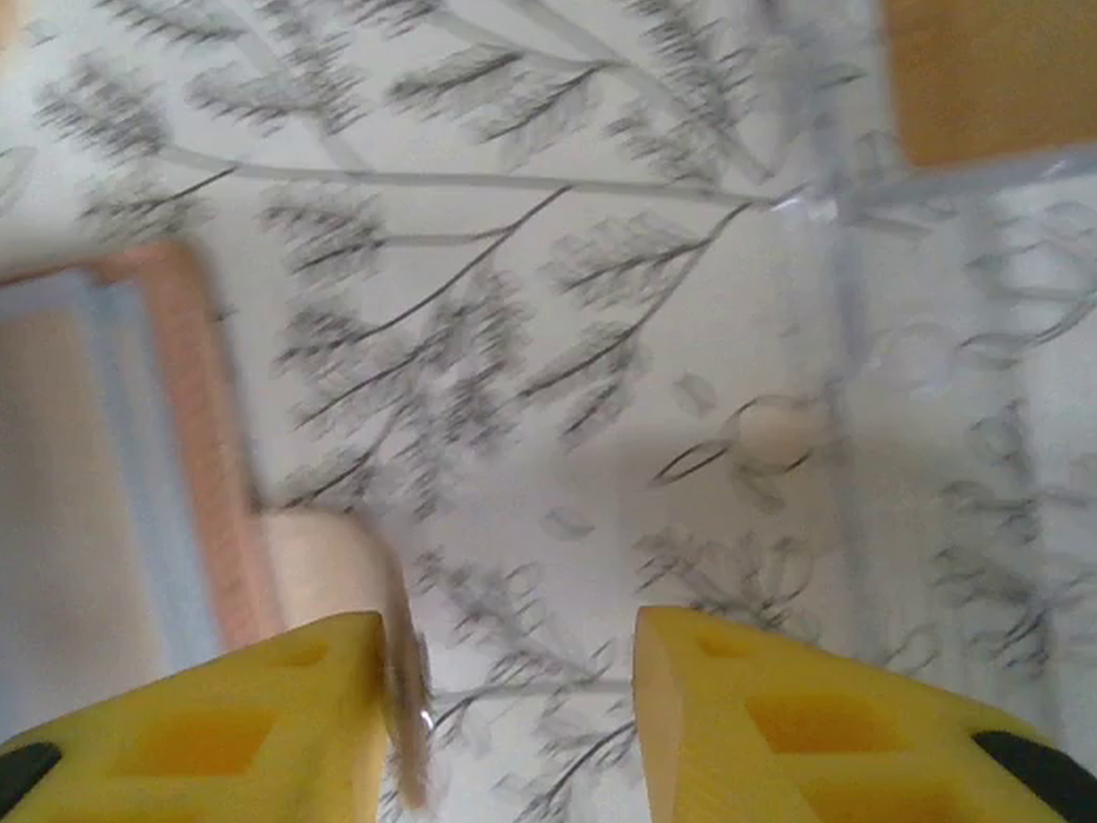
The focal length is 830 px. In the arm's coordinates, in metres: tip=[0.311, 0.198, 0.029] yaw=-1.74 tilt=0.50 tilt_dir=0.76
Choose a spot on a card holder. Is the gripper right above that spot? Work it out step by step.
Card holder: pixel (13, 467)
Spot straight below the gripper: (557, 594)
Offset right in the image ≈ -0.090 m
Offset up in the image ≈ 0.010 m
Image right, in the arm's axes = (cos(yaw), sin(yaw)) = (cos(-1.74), sin(-1.74)) = (-0.168, -0.986)
Image up, in the arm's axes = (-sin(yaw), cos(yaw)) = (0.986, -0.168)
Move = offset right * image right + offset up * image up = -0.090 * (-0.168, -0.986) + 0.010 * (0.986, -0.168) = (0.025, 0.087) m
New position = tip + move = (0.311, 0.198) + (0.025, 0.087) = (0.336, 0.285) m
Length of the move = sqrt(0.025^2 + 0.087^2) = 0.091 m
Lined up (within 0.02 m)? 0.091 >= 0.02, so no
